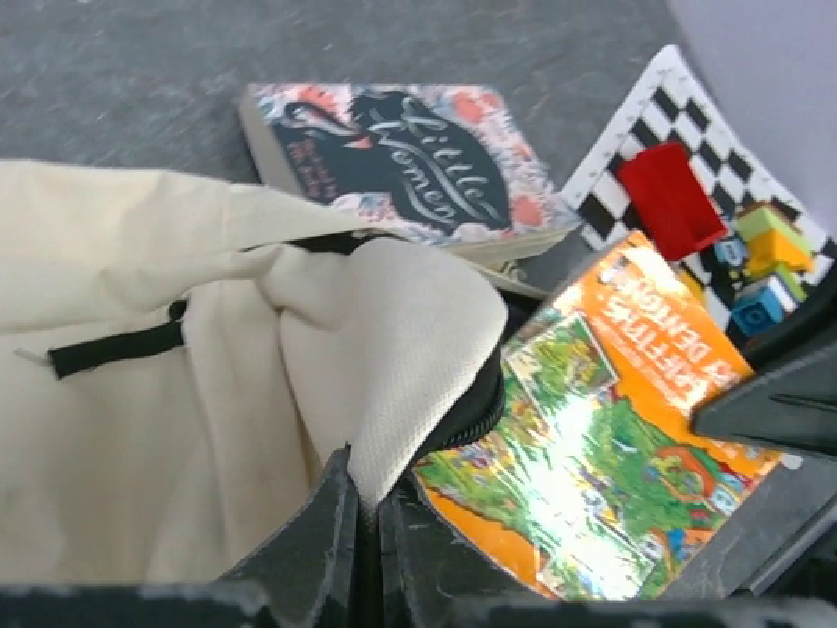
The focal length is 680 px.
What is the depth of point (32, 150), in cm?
34.5
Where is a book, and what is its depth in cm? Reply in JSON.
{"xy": [408, 155], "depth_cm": 41.7}
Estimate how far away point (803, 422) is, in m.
0.303
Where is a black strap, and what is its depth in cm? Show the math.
Position in the image: (150, 342)
Edges: (55, 371), (180, 323)
Size in pixels = √((180 − 55)² + (371 − 323)²) = 134 px
Actual size ≈ 5.7 cm
Distance from the camera = focal length × actual size ÷ size in pixels = 680 × 5.7 ÷ 134 = 28.9 cm
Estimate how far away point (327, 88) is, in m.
0.411
